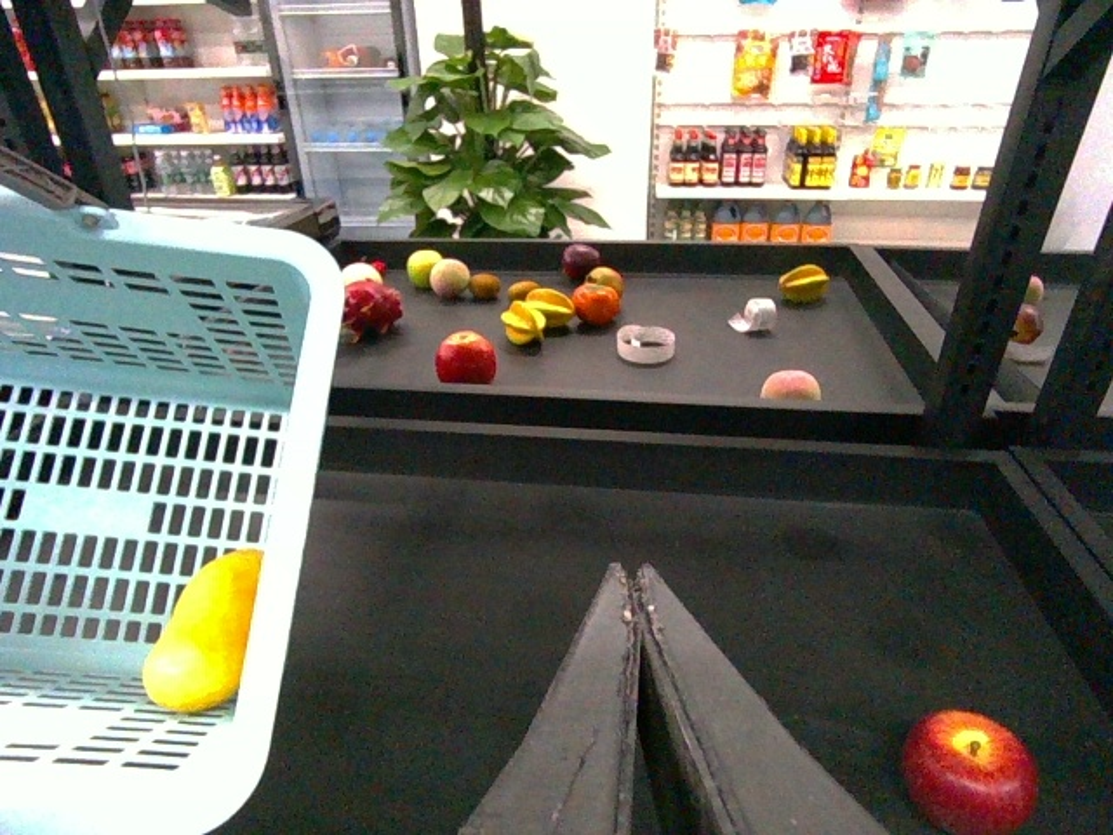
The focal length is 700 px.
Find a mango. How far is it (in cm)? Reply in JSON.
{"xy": [195, 661], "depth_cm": 38.0}
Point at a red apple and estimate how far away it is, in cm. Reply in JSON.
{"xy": [971, 778], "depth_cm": 44.6}
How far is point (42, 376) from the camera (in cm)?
49.4
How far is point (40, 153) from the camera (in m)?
0.762
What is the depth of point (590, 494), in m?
0.817
